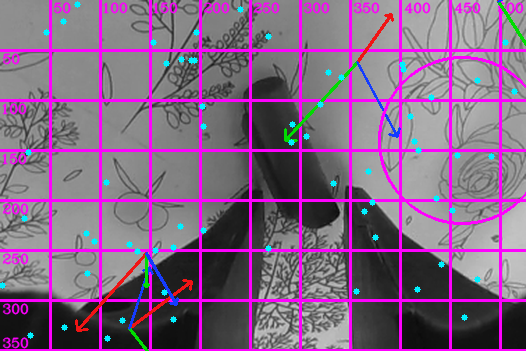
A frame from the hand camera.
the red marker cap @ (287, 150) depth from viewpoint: 14 centimeters
